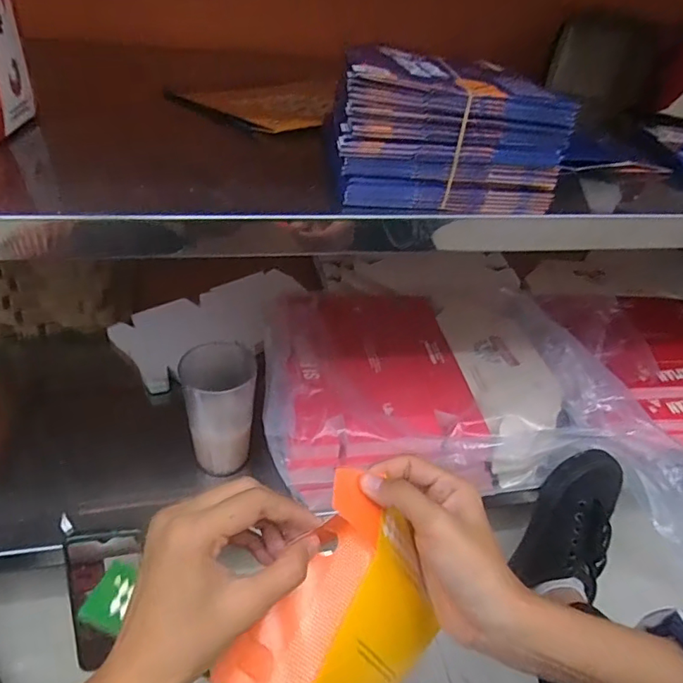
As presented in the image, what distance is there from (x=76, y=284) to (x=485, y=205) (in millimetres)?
619

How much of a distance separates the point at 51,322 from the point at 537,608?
0.76 metres

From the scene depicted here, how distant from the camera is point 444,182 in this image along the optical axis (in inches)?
15.02

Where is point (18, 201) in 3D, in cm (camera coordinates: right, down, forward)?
(-26.7, -11.6, 42.7)

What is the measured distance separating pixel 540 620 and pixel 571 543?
0.38m

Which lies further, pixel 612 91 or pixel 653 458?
pixel 612 91

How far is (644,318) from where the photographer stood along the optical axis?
2.806 ft

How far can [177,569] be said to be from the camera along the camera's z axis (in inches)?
8.94

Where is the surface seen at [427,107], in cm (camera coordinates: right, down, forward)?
(6.0, -16.3, 36.0)

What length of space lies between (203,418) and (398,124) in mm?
367

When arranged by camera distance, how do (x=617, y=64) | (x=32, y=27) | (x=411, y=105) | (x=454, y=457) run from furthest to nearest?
(x=617, y=64) > (x=32, y=27) > (x=454, y=457) > (x=411, y=105)

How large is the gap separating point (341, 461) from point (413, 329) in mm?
241

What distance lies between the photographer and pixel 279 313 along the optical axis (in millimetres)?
723

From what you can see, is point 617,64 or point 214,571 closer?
point 214,571

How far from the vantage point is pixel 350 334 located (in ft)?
2.34

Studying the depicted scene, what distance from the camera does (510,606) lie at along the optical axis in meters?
0.27

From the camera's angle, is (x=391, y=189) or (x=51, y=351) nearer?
(x=391, y=189)

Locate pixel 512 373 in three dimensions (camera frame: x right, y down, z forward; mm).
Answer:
(231, 43, 693)

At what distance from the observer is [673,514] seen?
60.8 centimetres

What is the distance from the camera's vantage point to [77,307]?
769 mm

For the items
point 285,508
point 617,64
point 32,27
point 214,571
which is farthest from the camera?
point 617,64

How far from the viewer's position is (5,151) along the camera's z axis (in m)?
0.42

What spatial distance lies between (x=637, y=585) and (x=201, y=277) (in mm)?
788
